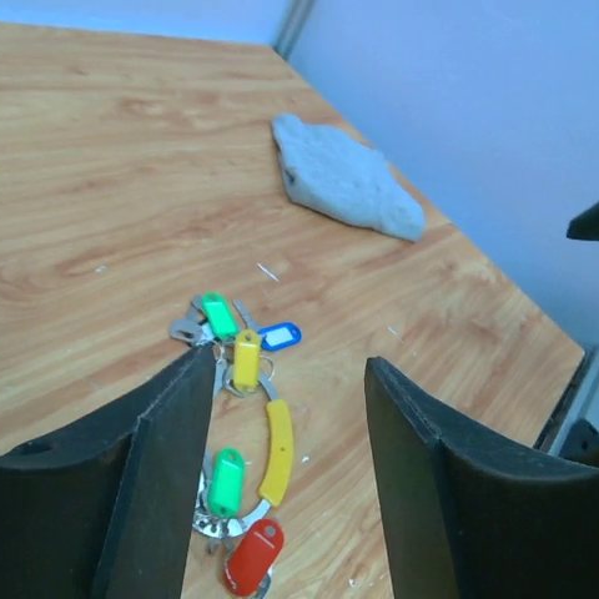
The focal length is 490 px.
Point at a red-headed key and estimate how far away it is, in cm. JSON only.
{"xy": [247, 567], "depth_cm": 27.9}
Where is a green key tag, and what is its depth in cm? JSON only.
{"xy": [225, 493], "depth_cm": 31.1}
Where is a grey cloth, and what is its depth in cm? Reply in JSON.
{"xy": [338, 177], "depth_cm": 61.2}
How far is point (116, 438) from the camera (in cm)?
8.0
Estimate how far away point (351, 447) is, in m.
0.390
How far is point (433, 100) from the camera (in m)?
0.751
